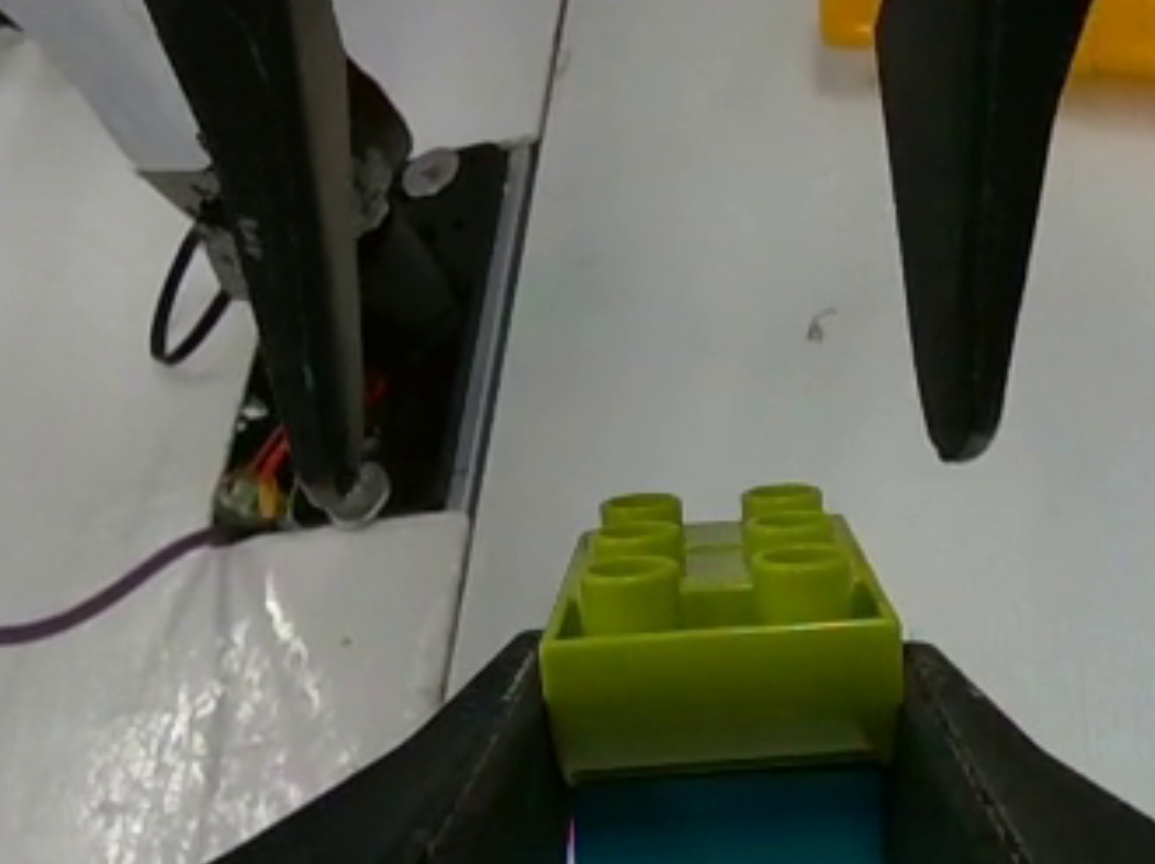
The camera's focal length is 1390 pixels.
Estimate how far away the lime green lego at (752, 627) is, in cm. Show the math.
Real size ≈ 3.1 cm
Edge pixels: (545, 641), (898, 618)
Size in the image = √((898 - 545)² + (641 - 618)²) = 354 px
Distance from the camera = focal length × real size / size in the image = 1390 × 3.1 / 354 = 12.2 cm
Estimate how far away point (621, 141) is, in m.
0.630
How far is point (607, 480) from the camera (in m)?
0.533
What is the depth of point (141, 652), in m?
0.568
